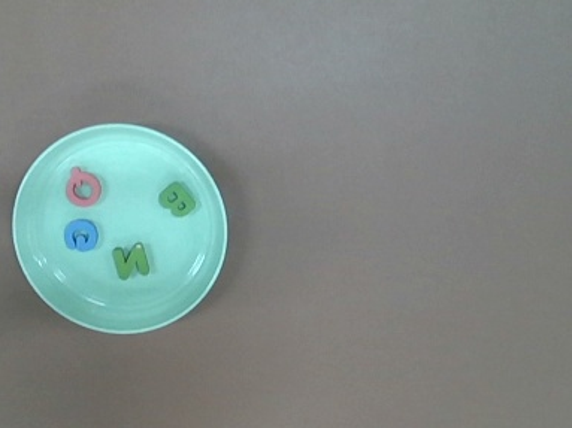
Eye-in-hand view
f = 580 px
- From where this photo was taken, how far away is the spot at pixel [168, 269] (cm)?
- The spot at pixel [168, 269] lies at roughly 55 cm from the camera.
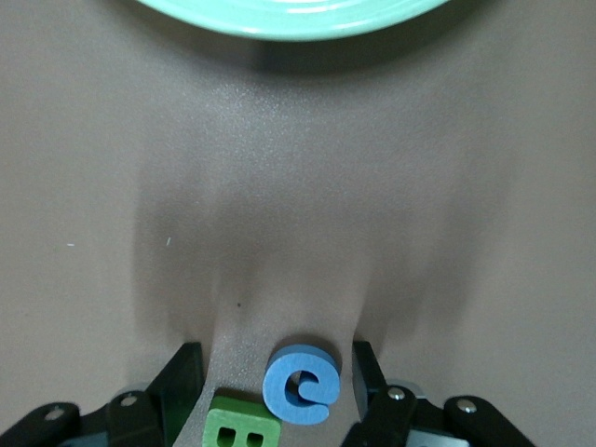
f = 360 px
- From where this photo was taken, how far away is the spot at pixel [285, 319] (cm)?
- The spot at pixel [285, 319] lies at roughly 15 cm from the camera.
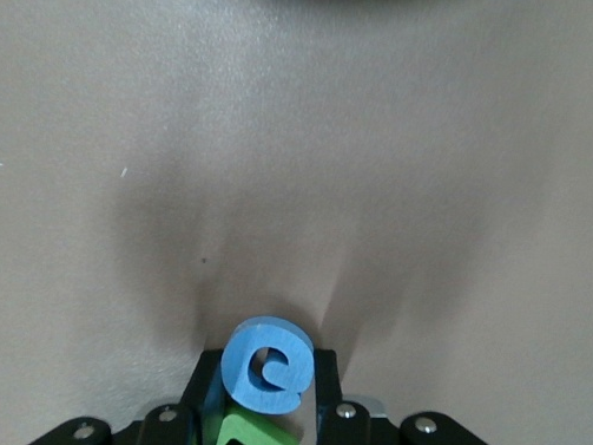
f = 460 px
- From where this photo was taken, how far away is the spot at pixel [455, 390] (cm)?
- The spot at pixel [455, 390] lies at roughly 17 cm from the camera.
